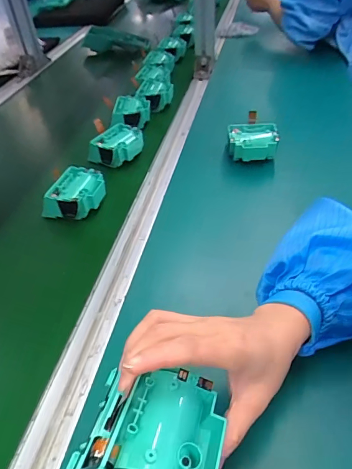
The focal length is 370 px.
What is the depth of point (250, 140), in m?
0.56
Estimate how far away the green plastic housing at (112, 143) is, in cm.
61.3
